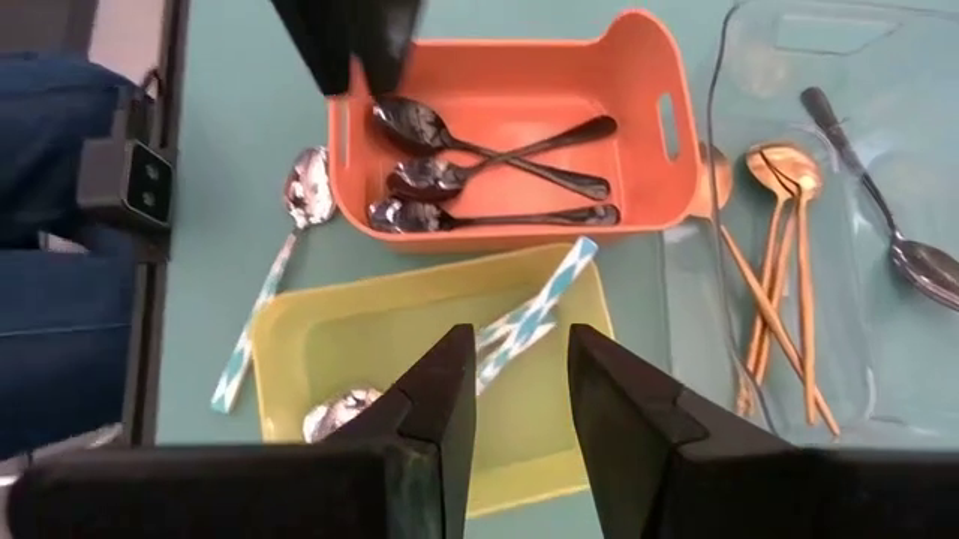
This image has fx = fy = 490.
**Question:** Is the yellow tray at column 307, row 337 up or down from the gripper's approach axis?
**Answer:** Move the gripper down.

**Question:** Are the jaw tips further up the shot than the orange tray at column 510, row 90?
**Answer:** No.

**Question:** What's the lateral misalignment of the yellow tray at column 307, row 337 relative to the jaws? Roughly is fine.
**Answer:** Just about 113 mm to the left.

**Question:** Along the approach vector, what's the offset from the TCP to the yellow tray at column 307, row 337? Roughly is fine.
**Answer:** 168 mm in the pointing direction.

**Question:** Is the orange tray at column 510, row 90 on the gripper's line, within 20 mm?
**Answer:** no

